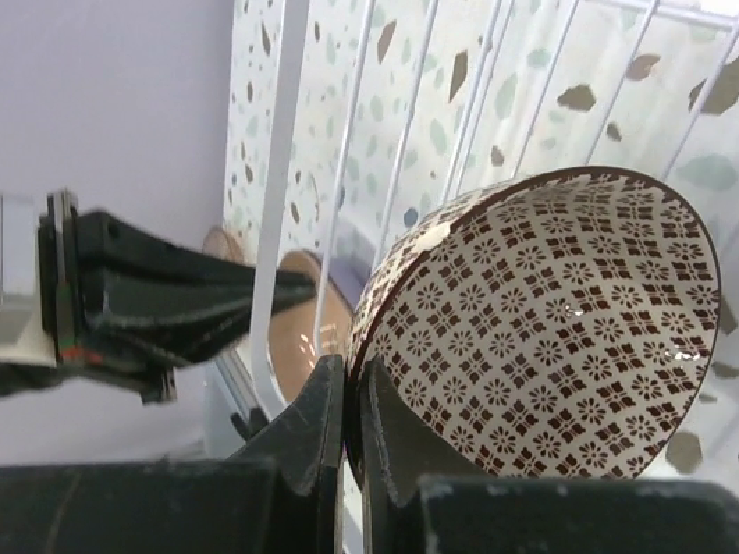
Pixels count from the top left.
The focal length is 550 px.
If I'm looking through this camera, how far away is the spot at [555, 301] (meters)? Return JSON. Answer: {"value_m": 0.174}
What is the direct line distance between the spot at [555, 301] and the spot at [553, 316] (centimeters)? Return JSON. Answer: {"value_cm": 0.5}
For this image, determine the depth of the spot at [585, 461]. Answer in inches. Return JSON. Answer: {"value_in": 6.8}
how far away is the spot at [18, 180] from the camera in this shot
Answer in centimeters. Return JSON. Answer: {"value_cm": 55.8}
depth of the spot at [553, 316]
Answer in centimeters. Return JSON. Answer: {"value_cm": 17.5}
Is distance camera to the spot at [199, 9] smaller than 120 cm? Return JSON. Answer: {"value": true}
